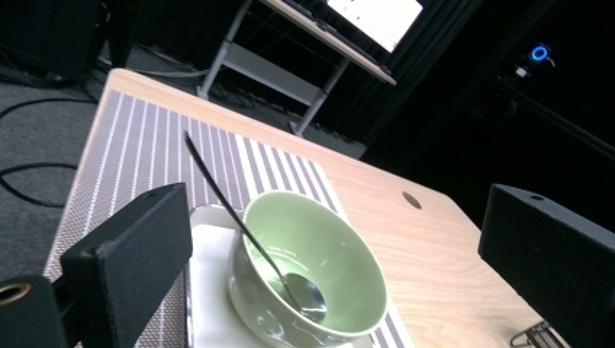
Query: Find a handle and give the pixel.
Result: x=216, y=192
